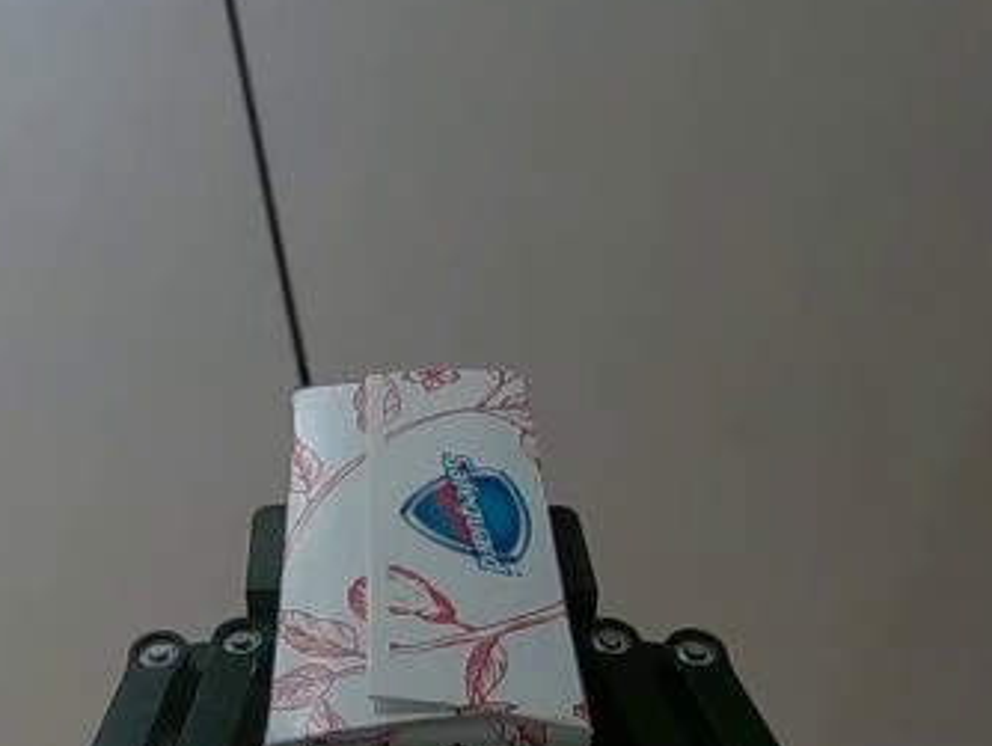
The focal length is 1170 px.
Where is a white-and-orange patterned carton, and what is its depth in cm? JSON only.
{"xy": [423, 634], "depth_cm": 13.6}
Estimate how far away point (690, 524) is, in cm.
45.4
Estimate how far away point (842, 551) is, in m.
0.46
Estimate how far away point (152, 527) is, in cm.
44.0
